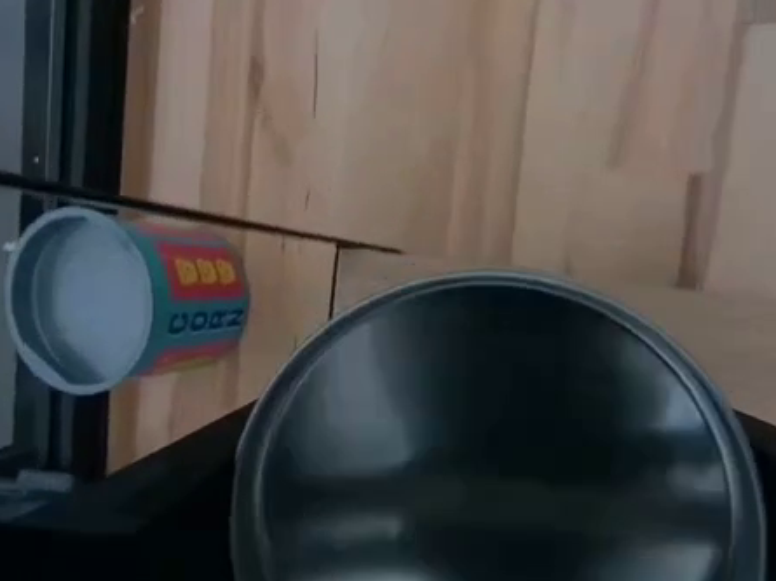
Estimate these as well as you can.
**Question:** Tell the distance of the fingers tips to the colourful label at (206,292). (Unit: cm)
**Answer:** 15 cm

